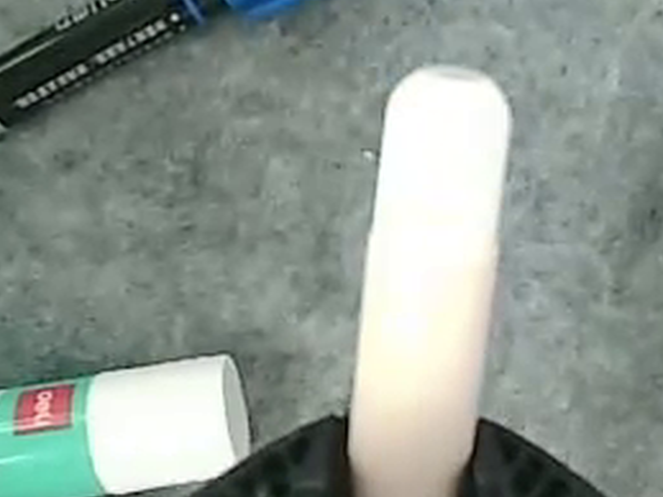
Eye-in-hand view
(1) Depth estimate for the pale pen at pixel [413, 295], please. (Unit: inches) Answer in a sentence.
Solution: Judging by eye, the pale pen at pixel [413, 295] is 4.8in from the camera.
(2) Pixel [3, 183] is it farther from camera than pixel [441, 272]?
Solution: Yes
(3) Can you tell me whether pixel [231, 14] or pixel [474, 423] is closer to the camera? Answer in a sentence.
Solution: Of the two, pixel [231, 14] and pixel [474, 423], the one nearest the camera is pixel [474, 423].
